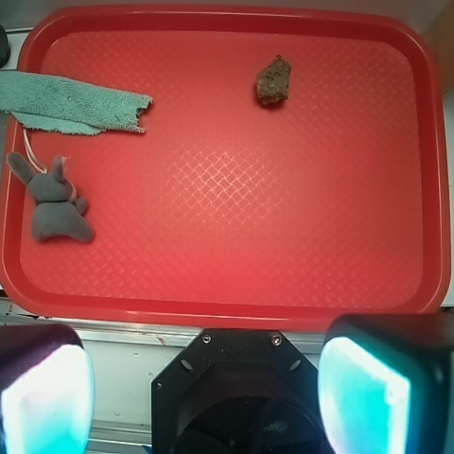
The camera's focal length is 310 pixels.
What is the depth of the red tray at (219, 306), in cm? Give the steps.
Real size: about 38.1 cm
Opposite edges: (38, 158), (447, 177)
Apparent size = sqrt((447 - 38)^2 + (177 - 158)^2) = 409 px
Distance from the camera = focal length * real size / apparent size = 310 * 38.1 / 409 = 28.9 cm
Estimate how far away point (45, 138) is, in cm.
30.1
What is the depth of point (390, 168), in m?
0.283
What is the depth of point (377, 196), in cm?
28.1
